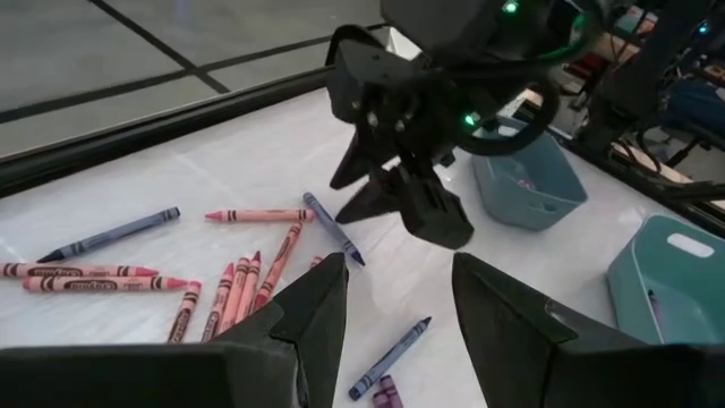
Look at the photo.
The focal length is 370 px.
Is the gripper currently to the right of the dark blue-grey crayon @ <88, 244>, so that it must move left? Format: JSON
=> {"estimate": true}
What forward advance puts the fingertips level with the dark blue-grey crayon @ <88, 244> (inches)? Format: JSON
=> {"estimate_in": 5.0}
